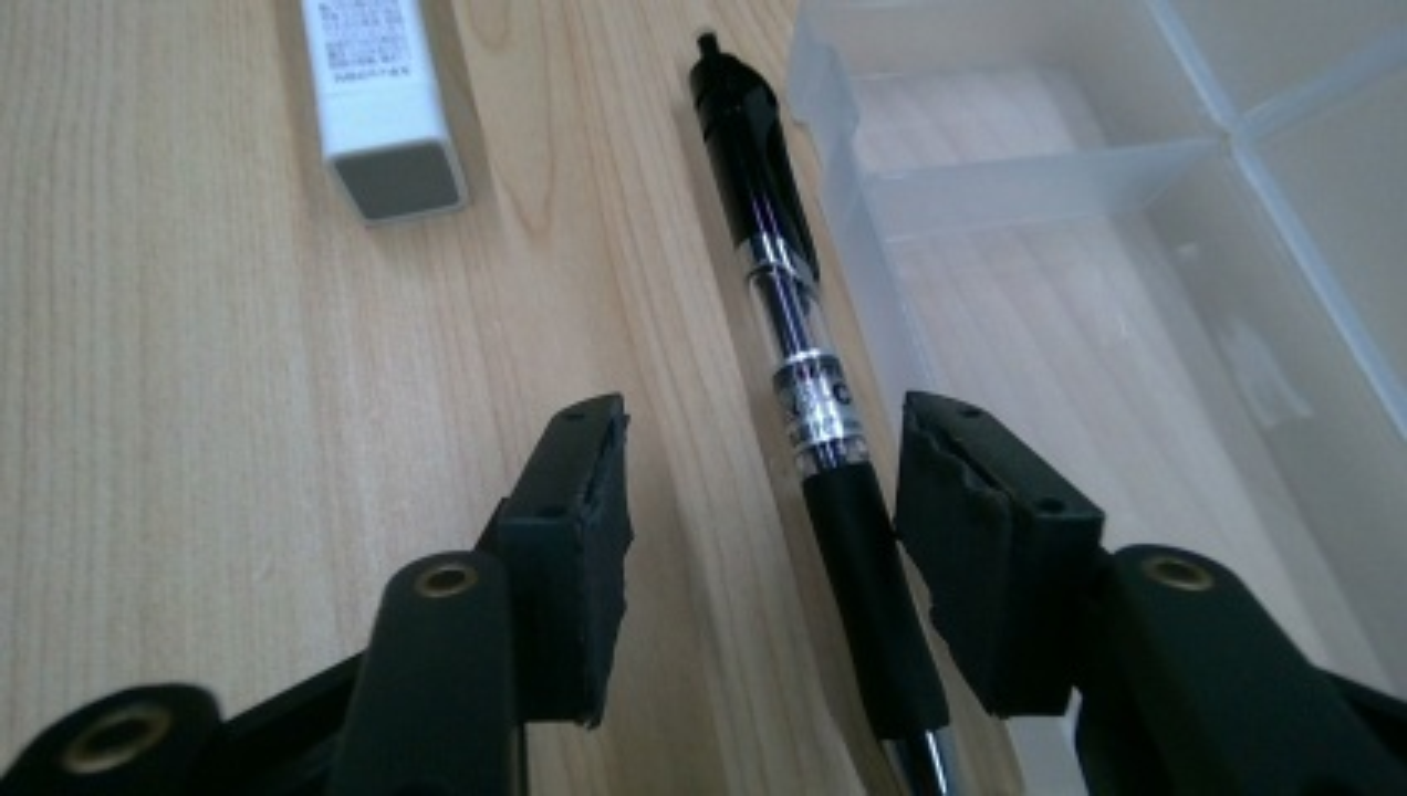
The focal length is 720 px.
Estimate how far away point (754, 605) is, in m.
0.111
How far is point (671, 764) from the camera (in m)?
0.101
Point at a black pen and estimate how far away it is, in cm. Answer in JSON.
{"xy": [735, 101], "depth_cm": 12.1}
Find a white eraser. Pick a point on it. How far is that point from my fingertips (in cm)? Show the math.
Where the fingertips would meet: at (759, 439), depth ≈ 11.2 cm
White eraser: at (389, 140), depth ≈ 11.3 cm
Forward = object depth - fingertip depth = 11.3 - 11.2 = 0.1 cm
Right of the fingertips ≈ -5.8 cm
Down from the fingertips ≈ -4.7 cm
Total distance = √(forward² + right² + down²) = √(0.1² + (-5.8)² + (-4.7)²) = 7.5 cm
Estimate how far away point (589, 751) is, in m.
0.101
